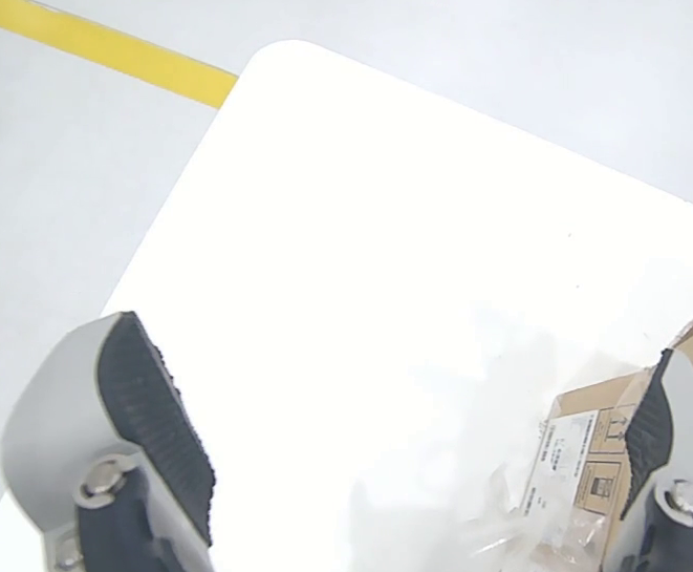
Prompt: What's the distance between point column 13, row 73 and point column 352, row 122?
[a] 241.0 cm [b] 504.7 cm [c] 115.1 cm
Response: [c]

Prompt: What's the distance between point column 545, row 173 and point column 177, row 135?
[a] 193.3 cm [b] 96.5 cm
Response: [b]

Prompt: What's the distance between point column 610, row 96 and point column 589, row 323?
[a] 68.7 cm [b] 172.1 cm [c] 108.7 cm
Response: [c]

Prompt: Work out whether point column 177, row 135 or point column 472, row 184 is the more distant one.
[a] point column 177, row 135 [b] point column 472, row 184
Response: [a]

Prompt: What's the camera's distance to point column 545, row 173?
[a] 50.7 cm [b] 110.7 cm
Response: [a]

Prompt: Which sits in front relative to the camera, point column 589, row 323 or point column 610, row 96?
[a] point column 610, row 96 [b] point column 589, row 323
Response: [b]

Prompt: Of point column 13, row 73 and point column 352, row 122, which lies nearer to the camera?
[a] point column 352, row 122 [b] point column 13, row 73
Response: [a]

